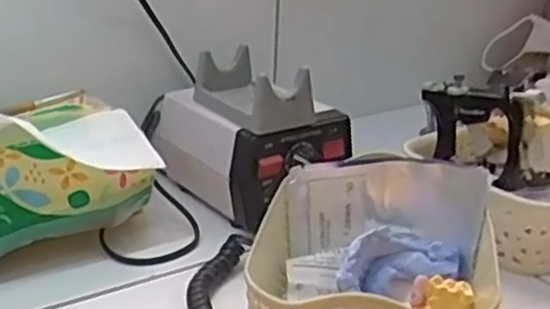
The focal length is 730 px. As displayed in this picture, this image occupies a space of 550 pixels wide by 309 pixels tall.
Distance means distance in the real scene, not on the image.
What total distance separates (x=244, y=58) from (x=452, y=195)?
22.2 cm

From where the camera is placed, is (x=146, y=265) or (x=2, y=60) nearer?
(x=146, y=265)

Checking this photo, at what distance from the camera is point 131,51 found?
66.3 cm

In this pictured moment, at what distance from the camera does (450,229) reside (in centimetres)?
45.5

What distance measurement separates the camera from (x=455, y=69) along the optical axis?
1.033 m

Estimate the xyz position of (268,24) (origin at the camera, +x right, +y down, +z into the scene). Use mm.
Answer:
(-7, -126, 720)

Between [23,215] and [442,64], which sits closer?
[23,215]

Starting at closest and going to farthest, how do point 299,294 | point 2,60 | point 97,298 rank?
1. point 299,294
2. point 97,298
3. point 2,60

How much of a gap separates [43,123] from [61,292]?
129 millimetres

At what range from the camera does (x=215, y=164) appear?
0.551 metres

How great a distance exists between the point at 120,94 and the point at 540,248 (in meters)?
0.377

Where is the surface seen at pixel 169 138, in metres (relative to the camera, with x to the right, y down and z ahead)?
(-0.088, -0.013, 0.604)

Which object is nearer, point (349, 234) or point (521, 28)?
point (349, 234)

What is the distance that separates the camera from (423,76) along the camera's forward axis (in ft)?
3.451

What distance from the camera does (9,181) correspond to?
0.468 m

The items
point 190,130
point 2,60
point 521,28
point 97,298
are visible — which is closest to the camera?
point 97,298

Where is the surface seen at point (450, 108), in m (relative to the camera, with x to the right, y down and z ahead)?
(0.126, -0.033, 0.547)

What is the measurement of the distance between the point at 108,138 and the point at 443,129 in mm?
251

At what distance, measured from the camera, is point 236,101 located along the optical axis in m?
0.551

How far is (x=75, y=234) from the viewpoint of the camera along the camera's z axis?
519 mm

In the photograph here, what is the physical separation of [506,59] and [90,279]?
1.935 ft

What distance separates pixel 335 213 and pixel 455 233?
0.072 metres

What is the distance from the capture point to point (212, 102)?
568 mm
